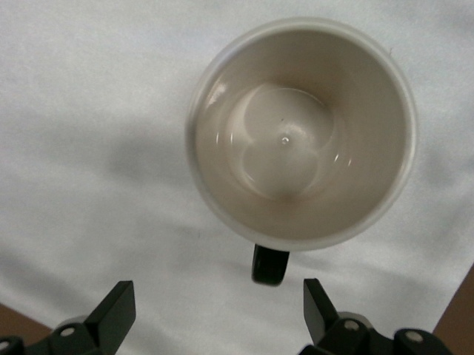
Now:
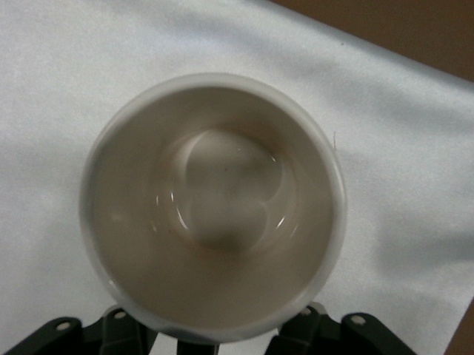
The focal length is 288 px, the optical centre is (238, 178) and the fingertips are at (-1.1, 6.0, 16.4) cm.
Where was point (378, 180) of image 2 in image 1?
[432, 96]
